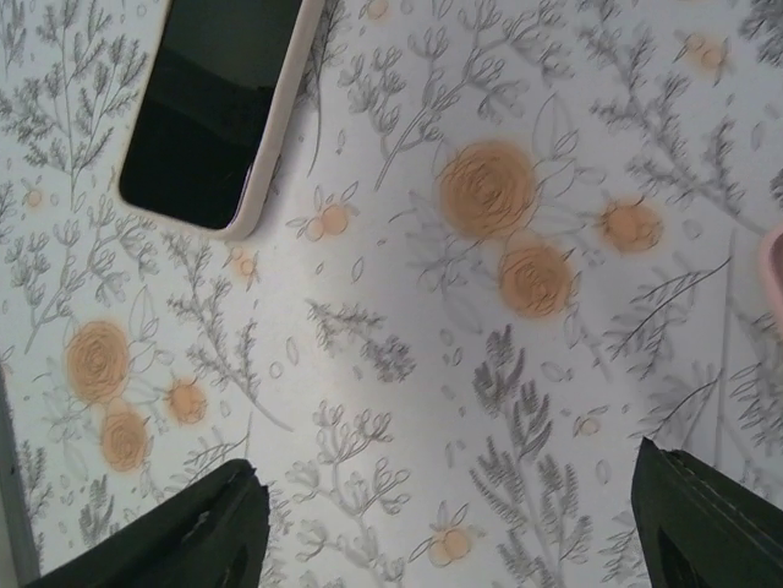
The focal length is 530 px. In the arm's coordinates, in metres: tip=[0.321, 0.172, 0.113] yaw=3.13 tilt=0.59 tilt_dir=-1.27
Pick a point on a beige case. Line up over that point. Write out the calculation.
Beige case: at (268, 156)
Going straight down, the gripper lands at: (520, 421)
Offset right in the picture ≈ -0.104 m
Offset up in the picture ≈ 0.111 m
Picture right, in the arm's axes = (cos(yaw), sin(yaw)) = (cos(3.13), sin(3.13)) = (-1.000, 0.012)
Picture up, in the arm's axes = (-sin(yaw), cos(yaw)) = (-0.012, -1.000)
Move = offset right × picture right + offset up × picture up = -0.104 × (-1.000, 0.012) + 0.111 × (-0.012, -1.000) = (0.103, -0.112) m
Target = tip + move = (0.321, 0.172) + (0.103, -0.112) = (0.424, 0.060) m
Distance to move = √(0.103² + (-0.112)²) = 0.152 m
Lined up already (within 0.02 m)? 0.152 ≥ 0.02, so no
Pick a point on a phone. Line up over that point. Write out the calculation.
Phone: at (214, 109)
Going straight down, the gripper lands at: (520, 421)
Offset right in the picture ≈ -0.130 m
Offset up in the picture ≈ 0.134 m
Picture right, in the arm's axes = (cos(yaw), sin(yaw)) = (cos(3.13), sin(3.13)) = (-1.000, 0.012)
Picture up, in the arm's axes = (-sin(yaw), cos(yaw)) = (-0.012, -1.000)
Move = offset right × picture right + offset up × picture up = -0.130 × (-1.000, 0.012) + 0.134 × (-0.012, -1.000) = (0.128, -0.136) m
Target = tip + move = (0.321, 0.172) + (0.128, -0.136) = (0.449, 0.036) m
Distance to move = √(0.128² + (-0.136)²) = 0.187 m
Lined up already (within 0.02 m)? 0.187 ≥ 0.02, so no
